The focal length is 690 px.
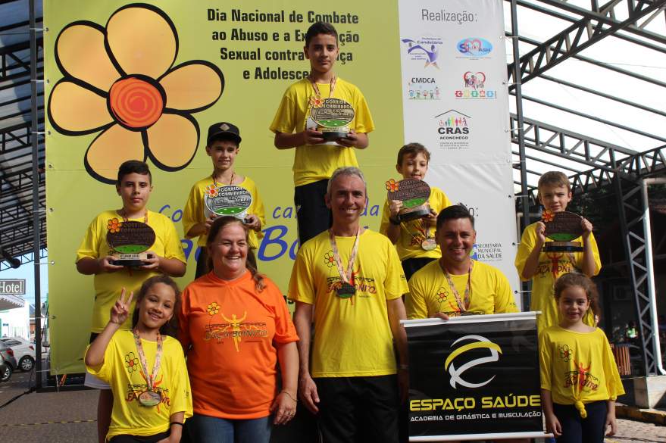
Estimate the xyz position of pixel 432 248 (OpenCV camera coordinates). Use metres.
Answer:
(0.58, 0.16, 3.98)

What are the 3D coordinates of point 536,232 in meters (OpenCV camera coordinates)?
(1.25, 0.07, 4.22)

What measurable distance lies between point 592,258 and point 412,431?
1.86 metres

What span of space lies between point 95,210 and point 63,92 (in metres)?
1.04

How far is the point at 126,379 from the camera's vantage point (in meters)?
2.85

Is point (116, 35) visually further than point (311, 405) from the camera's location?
Yes

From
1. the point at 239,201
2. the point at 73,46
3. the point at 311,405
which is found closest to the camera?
the point at 311,405

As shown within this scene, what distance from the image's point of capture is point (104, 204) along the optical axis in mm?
5790

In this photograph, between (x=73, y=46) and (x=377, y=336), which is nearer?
(x=377, y=336)

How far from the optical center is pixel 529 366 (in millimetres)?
2978

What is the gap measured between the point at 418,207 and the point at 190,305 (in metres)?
1.45

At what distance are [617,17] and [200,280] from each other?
9.35 metres

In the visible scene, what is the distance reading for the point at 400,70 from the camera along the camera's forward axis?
6.26 m

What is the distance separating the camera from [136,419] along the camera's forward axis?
281 cm

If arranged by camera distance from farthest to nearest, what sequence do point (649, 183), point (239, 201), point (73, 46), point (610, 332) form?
1. point (610, 332)
2. point (649, 183)
3. point (73, 46)
4. point (239, 201)

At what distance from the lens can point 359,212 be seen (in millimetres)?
3109

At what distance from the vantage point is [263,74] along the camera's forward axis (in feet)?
20.0

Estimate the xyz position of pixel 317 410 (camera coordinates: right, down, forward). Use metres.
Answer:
(-0.07, 0.79, 2.89)

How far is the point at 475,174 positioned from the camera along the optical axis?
635 centimetres

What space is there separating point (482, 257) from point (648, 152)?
408 inches

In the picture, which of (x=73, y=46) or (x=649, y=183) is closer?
(x=73, y=46)

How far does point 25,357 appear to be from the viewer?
2302cm

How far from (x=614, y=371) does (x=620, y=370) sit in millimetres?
12205
